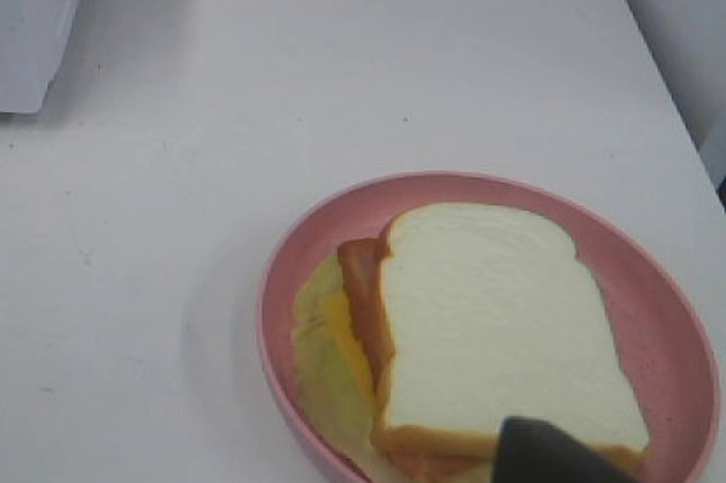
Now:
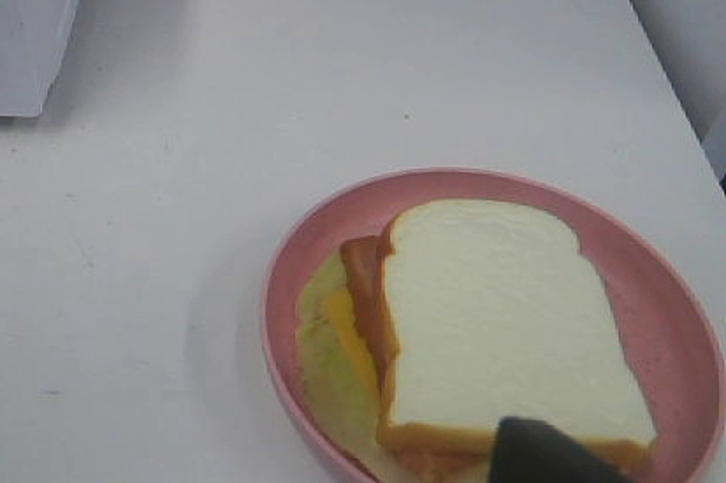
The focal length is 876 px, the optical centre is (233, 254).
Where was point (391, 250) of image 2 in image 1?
[388, 252]
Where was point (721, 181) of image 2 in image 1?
[718, 190]
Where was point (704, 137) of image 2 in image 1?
[701, 145]
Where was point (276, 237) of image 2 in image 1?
[274, 238]
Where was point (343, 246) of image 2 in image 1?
[340, 248]
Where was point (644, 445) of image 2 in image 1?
[638, 451]
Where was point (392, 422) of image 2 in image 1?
[387, 424]
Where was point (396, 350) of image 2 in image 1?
[392, 352]
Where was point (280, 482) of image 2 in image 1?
[274, 482]
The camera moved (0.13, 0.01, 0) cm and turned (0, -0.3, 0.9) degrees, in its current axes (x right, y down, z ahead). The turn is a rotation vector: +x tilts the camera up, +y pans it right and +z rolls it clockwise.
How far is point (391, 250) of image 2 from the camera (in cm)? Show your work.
Match in image 1: (388, 252)
Lens distortion: small
Without the rotation = (388, 252) rotated by (0, 0.3, -0.9) degrees = (393, 250)
Disparity in x = 393 - 391 = 2 px, too small to triangulate
Estimated depth ~ 41.2 cm
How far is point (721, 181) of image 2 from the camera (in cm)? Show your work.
Match in image 1: (718, 190)
Lens distortion: small
Without the rotation = (718, 190) rotated by (0, 0.3, -0.9) degrees = (723, 182)
Disparity in x = 723 - 721 = 2 px, too small to triangulate
Estimated depth ~ 62.6 cm
